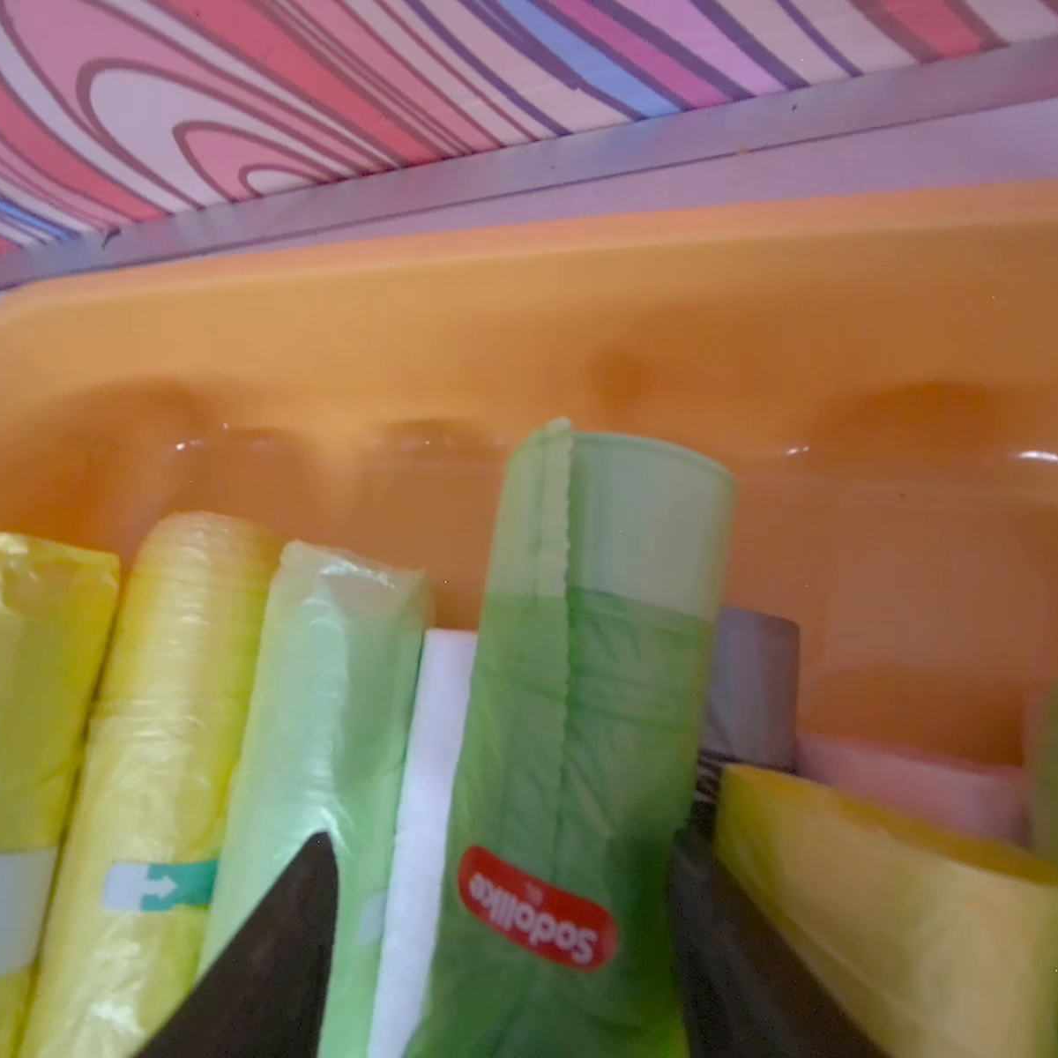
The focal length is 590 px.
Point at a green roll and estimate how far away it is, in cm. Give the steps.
Pixel: (577, 765)
Endpoints: (464, 734), (695, 772)
Span in the image = √((695 - 464)² + (772 - 734)²) = 234 px
True span ≈ 3.8 cm
Distance = focal length · true span / span in the image = 590 · 3.8 / 234 = 9.6 cm
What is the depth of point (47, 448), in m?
0.204
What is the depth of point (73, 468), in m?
0.212
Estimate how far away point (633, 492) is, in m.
0.097
